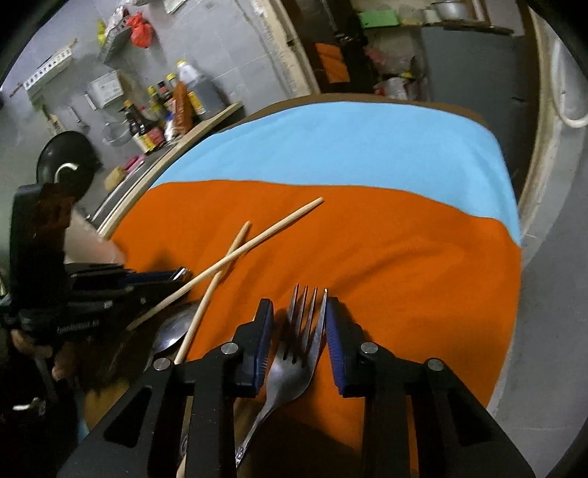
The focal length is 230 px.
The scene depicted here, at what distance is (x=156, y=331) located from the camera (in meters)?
0.137

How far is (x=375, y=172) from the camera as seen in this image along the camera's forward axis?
15.5 cm

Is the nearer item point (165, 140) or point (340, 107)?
point (340, 107)

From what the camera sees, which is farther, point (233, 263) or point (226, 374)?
point (233, 263)

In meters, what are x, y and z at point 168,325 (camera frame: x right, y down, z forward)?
(-0.091, 0.055, 0.137)

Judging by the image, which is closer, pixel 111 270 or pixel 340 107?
pixel 111 270

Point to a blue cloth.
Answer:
(349, 146)

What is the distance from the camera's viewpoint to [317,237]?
14.0 cm

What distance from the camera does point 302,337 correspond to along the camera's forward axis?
0.357ft

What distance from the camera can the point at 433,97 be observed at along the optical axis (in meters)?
0.601

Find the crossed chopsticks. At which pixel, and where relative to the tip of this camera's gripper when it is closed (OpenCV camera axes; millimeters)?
[235,253], offset (-42, -33, 22)

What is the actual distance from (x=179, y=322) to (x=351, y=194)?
149mm

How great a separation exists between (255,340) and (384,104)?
265mm

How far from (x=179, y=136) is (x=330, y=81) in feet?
1.812

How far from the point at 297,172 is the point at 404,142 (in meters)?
0.100

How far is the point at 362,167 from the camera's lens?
163mm

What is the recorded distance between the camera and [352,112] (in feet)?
0.705

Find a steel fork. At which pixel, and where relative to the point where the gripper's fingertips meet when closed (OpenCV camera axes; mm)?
(294, 353), offset (-2, 16, -24)

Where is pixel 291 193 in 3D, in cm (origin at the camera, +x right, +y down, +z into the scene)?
(-0.4, -4.3, 17.4)

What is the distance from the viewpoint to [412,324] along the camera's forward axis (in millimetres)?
93
